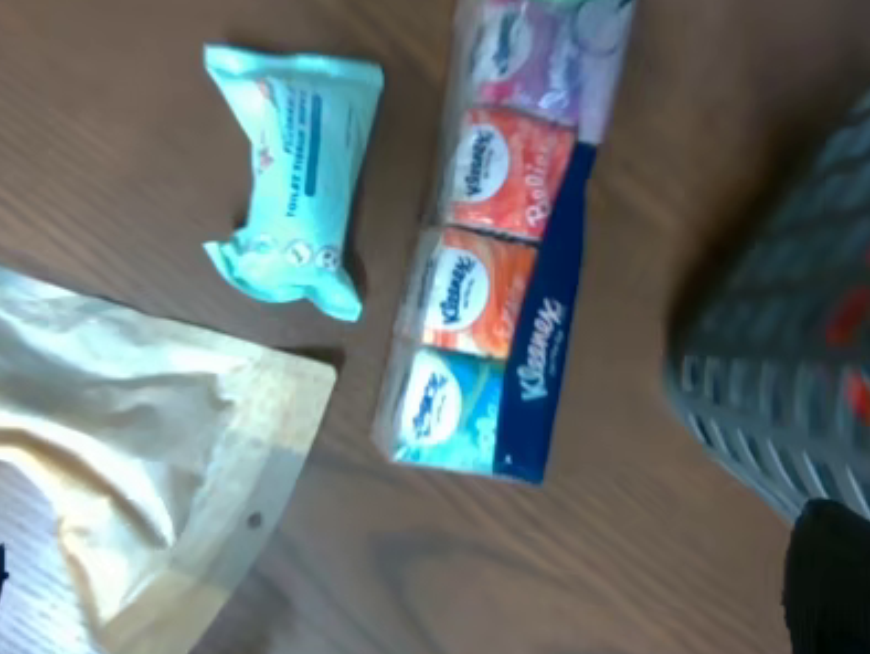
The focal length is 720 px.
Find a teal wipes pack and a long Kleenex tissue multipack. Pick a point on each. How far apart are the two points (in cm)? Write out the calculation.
Teal wipes pack: pixel (303, 96), depth ≈ 32.8 cm
Long Kleenex tissue multipack: pixel (471, 389), depth ≈ 31.3 cm
Offset in the image plane ≈ 15.2 cm
Depth offset = 32.8 − 31.3 = 1.5 cm
Straight-line distance = √(offset in the image plane² + depth offset²) = √(15.2² + 1.5²) = 15.3 cm
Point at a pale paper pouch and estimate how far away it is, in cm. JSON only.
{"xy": [151, 416], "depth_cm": 33.5}
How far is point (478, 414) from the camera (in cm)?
31.3
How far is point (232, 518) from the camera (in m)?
0.330
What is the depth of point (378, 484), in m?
0.369
